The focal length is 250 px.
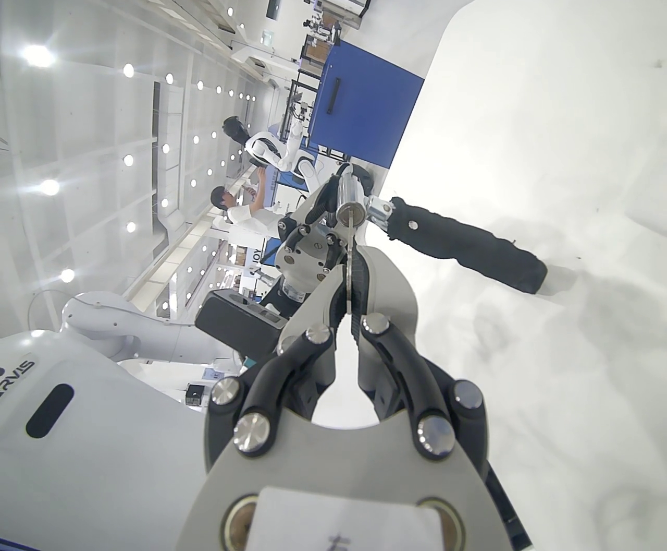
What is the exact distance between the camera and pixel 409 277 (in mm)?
473

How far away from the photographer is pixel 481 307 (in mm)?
317

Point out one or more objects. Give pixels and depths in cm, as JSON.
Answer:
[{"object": "keyhole", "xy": [349, 213], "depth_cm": 16.5}, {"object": "flat key", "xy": [348, 277], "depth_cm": 11.8}]

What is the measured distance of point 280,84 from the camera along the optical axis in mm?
5961

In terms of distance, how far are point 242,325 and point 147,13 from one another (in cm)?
585.6

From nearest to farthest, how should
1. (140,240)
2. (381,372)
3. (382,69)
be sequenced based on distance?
(381,372), (382,69), (140,240)

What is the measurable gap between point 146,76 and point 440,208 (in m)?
5.62

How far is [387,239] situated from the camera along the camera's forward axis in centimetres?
59.7

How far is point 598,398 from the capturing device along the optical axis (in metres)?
0.19

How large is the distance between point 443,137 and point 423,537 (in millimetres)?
573

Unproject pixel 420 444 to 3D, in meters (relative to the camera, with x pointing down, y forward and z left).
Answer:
(0.040, 0.055, -0.019)

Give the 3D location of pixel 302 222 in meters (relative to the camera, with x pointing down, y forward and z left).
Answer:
(-0.038, 0.232, 0.029)

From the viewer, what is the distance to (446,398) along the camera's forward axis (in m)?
0.07

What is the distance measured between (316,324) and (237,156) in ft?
24.57

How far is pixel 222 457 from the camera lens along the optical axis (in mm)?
54

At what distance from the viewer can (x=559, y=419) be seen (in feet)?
0.69

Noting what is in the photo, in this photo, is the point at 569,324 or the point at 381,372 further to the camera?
the point at 569,324

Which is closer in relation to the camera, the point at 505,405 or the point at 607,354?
the point at 607,354
